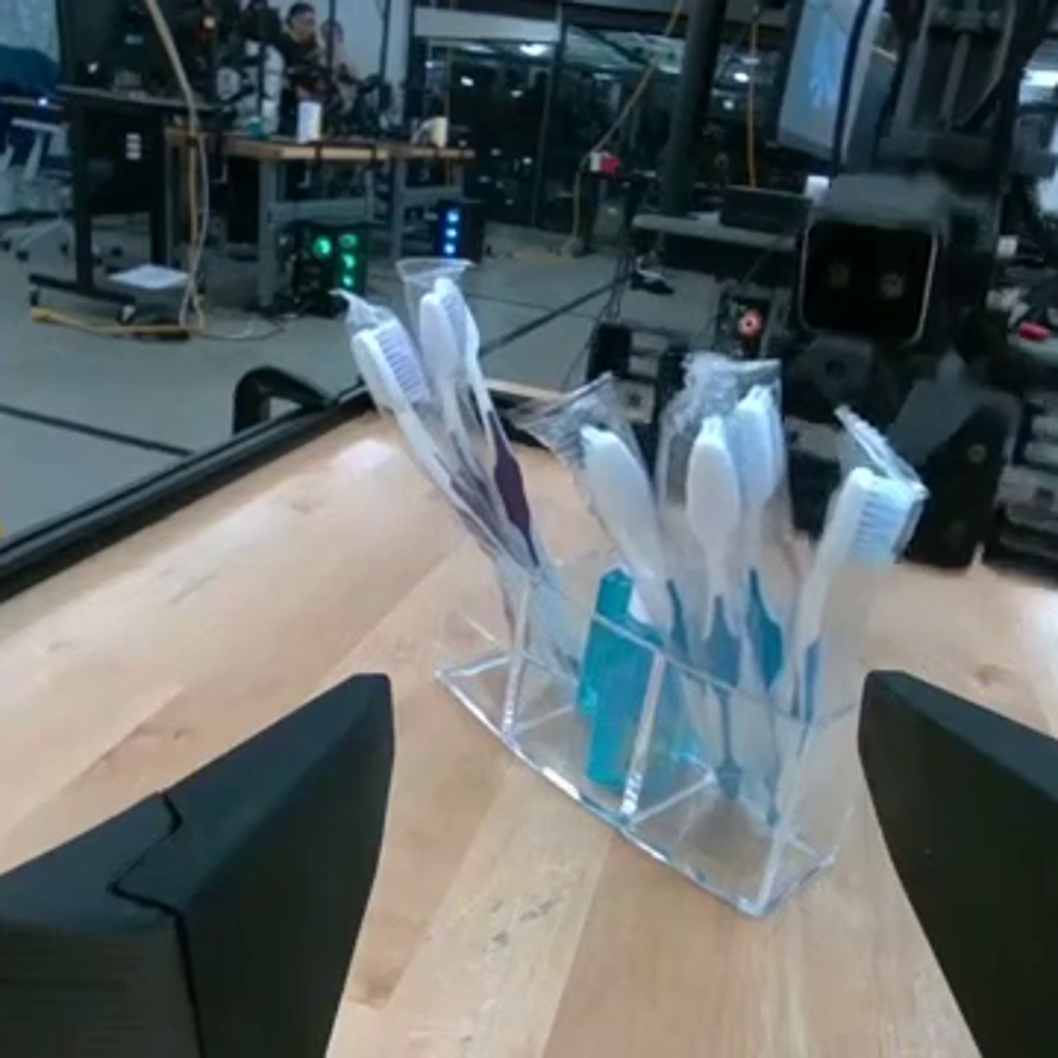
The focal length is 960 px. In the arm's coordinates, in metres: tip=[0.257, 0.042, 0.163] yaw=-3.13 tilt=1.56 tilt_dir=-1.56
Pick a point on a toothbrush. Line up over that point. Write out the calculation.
Toothbrush: at (712, 504)
Where the gripper would land: below the image
Offset right in the image ≈ 0.045 m
Offset up in the image ≈ 0.161 m
Image right, in the arm's axes = (cos(yaw), sin(yaw)) = (cos(-3.13), sin(-3.13)) = (-1.000, -0.012)
Image up, in the arm's axes = (-sin(yaw), cos(yaw)) = (0.012, -1.000)
Move = offset right × image right + offset up × image up = 0.045 × (-1.000, -0.012) + 0.161 × (0.012, -1.000) = (-0.043, -0.162) m
Target = tip + move = (0.257, 0.042) + (-0.043, -0.162) = (0.214, -0.120) m
Length of the move = √((-0.043)² + (-0.162)²) = 0.168 m
Already lined up (within 0.02 m)? 0.168 ≥ 0.02, so no
